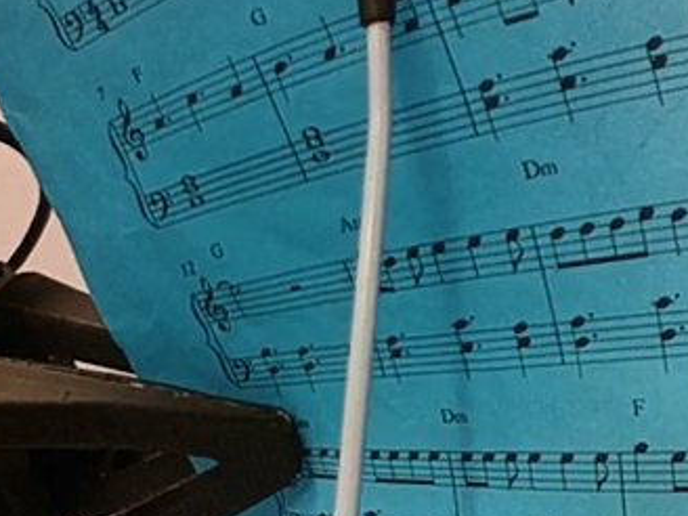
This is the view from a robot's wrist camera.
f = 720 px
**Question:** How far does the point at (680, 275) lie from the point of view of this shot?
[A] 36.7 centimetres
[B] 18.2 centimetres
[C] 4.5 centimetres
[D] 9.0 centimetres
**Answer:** D

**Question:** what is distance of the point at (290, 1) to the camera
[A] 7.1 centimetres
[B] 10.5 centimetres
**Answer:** B

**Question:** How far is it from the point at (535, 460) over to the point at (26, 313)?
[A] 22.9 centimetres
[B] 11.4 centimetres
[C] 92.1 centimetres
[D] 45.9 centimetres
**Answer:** B

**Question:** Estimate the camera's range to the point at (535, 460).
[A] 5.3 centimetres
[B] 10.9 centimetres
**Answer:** B

